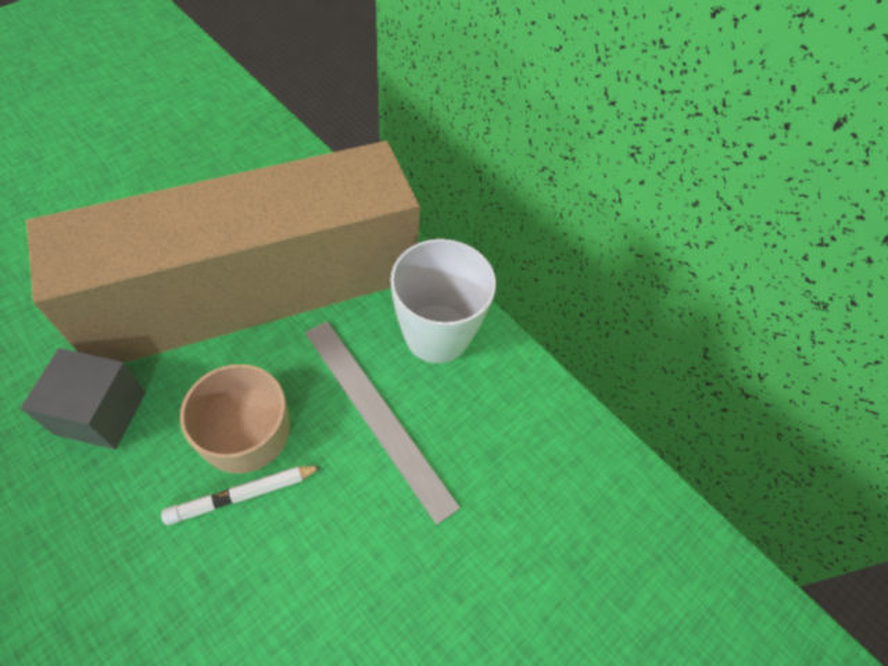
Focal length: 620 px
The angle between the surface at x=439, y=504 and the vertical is 90 deg.
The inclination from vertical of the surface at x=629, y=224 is 0 deg.
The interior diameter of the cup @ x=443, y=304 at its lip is 60 mm.
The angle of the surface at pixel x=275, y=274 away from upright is 0 deg.
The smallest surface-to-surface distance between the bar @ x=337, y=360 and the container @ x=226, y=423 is 37 mm.
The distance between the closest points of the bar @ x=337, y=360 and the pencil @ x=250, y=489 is 38 mm.
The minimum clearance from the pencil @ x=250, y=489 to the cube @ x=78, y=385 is 53 mm.
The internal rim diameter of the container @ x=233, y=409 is 54 mm.
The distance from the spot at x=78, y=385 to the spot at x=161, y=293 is 68 mm.
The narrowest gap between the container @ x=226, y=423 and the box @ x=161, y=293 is 43 mm.
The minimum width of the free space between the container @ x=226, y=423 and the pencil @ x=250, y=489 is 7 mm.
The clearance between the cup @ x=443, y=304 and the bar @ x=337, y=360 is 35 mm.
